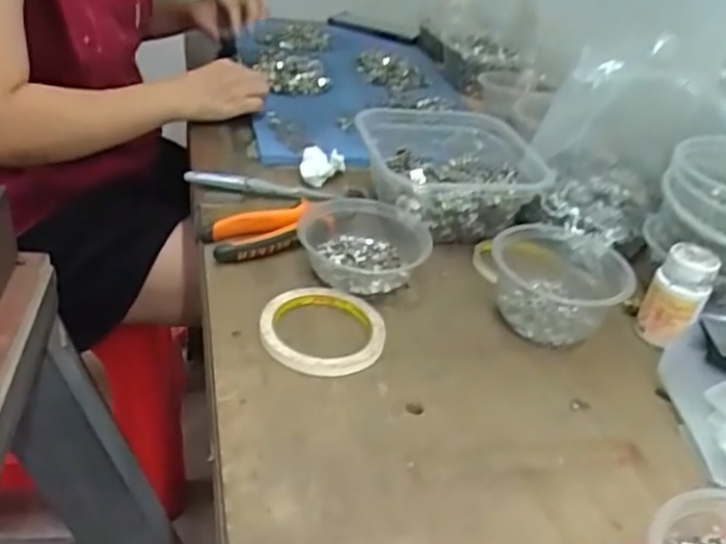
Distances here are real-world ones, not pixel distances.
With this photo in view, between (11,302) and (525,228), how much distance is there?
0.445m

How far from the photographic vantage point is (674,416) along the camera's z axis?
532 mm

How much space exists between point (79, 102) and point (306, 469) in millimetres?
476

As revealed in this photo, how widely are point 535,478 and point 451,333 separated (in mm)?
148

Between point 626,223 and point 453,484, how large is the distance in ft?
1.182

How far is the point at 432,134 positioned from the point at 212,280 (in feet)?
1.082

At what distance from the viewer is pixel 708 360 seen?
1.913 feet

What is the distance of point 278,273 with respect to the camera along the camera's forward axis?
0.610 metres

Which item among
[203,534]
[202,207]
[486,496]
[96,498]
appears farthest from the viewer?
[203,534]

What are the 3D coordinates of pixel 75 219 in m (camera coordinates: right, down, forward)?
(-0.380, -0.069, 0.937)

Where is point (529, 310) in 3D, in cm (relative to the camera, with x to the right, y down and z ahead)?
(14.3, 3.3, 60.9)

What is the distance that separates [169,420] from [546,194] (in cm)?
76.6

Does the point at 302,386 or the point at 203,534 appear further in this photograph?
the point at 203,534

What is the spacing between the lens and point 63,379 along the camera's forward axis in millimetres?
715

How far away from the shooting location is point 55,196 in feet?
3.082

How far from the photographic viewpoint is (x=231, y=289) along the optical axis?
0.587 m

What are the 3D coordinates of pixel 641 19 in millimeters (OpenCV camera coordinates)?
(502, -456, 1279)

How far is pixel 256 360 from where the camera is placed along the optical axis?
0.522 meters

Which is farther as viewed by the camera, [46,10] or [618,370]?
[46,10]

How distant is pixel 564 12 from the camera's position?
125.5cm

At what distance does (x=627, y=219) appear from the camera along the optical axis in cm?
70.0

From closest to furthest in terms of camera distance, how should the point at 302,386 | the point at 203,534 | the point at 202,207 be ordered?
the point at 302,386, the point at 202,207, the point at 203,534

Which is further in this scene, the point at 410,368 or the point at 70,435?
the point at 70,435
